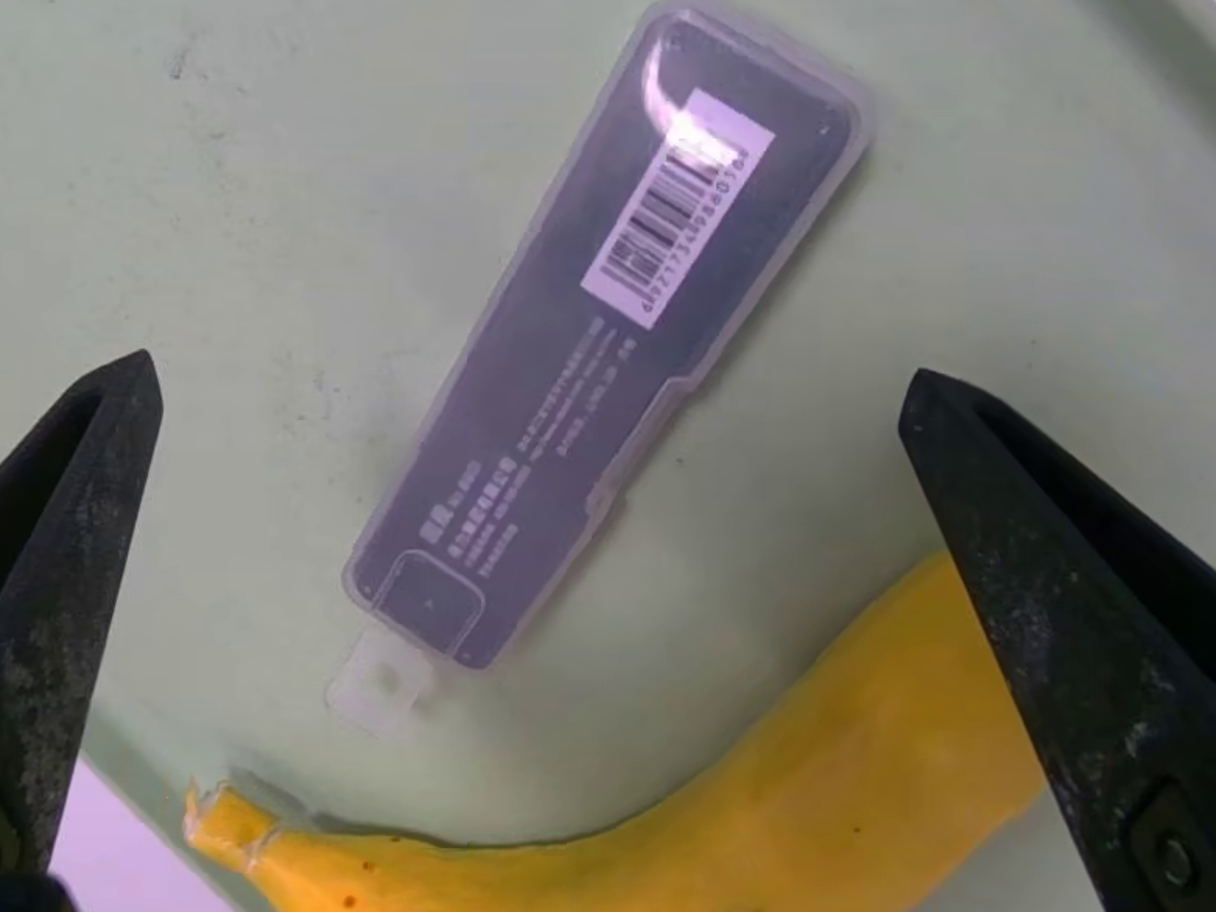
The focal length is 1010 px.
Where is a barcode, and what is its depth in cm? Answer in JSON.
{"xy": [712, 145], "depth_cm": 14.0}
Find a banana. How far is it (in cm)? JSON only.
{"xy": [802, 842], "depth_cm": 15.7}
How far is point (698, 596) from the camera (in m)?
0.186
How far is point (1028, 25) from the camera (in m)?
0.134
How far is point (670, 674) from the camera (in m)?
0.196
